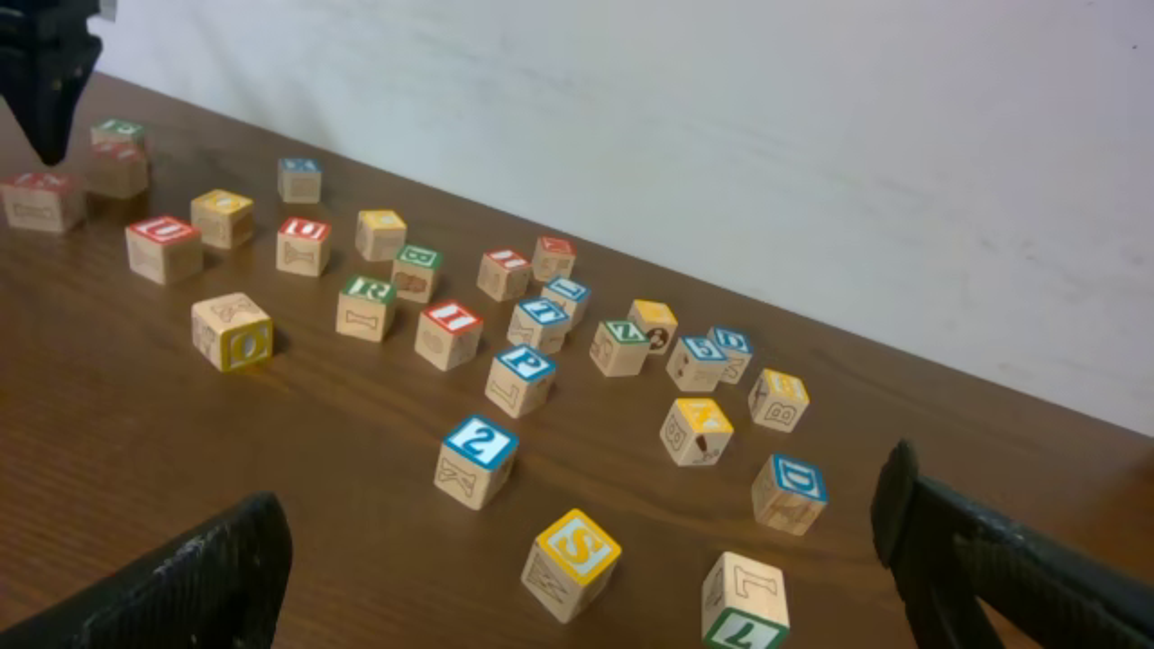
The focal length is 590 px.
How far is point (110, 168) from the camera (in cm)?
42.7
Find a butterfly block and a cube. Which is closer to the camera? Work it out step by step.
Butterfly block: pixel (695, 429), depth: about 35.3 cm
Cube: pixel (229, 321), depth: about 31.7 cm
Compare the depths: 31.7 < 35.3
Closer: cube
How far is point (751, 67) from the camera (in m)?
0.515
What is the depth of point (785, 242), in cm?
58.3
